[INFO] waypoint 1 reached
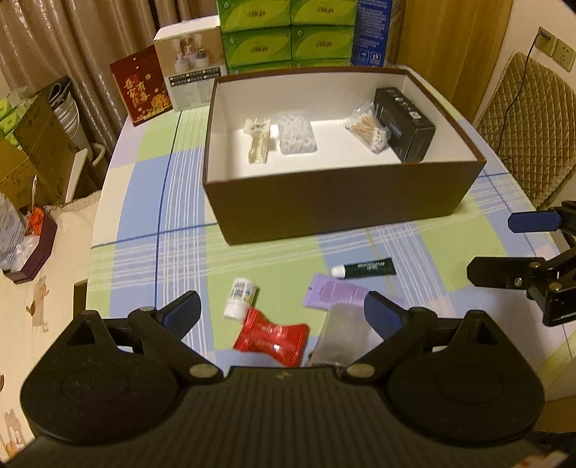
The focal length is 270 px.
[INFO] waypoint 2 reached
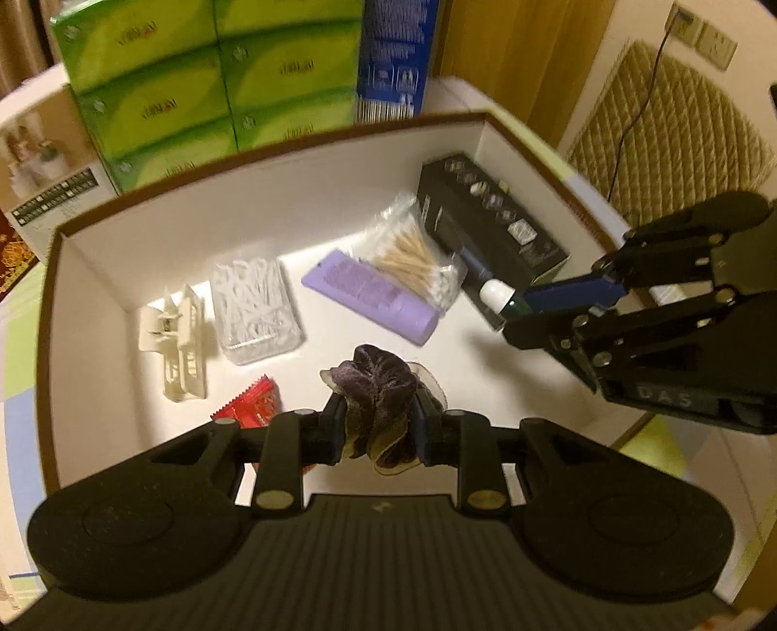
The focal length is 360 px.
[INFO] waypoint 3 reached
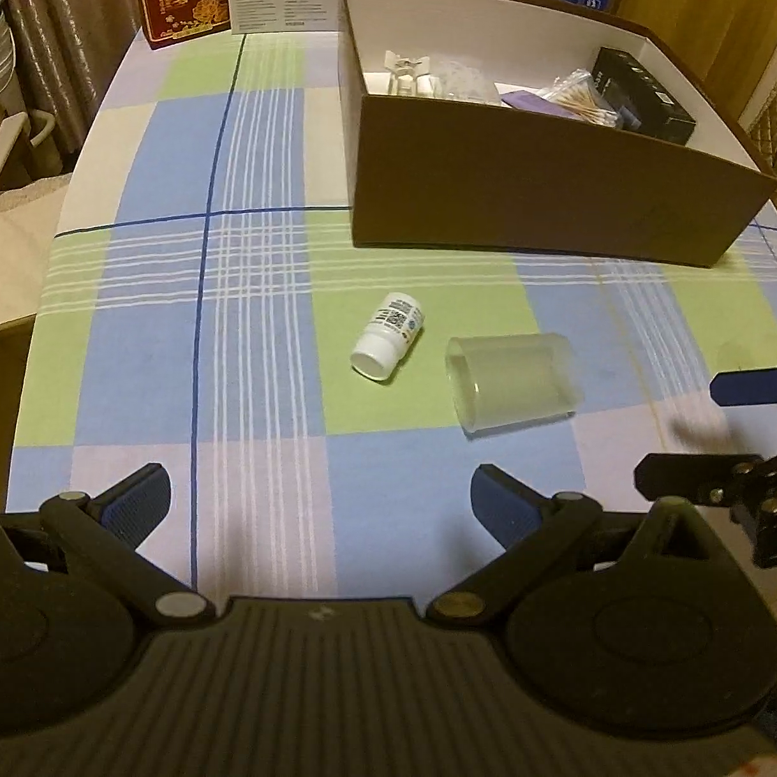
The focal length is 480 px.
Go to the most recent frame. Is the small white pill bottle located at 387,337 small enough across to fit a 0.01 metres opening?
No.
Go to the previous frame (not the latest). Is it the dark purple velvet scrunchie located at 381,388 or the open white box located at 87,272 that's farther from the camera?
The open white box, it's more distant.
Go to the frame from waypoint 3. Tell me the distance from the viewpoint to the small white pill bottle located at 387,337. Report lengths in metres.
Roughly 0.257 metres.
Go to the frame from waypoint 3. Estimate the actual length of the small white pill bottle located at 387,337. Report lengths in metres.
About 0.052 metres.
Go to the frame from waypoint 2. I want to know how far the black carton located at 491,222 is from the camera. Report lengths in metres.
It's 0.240 metres away.
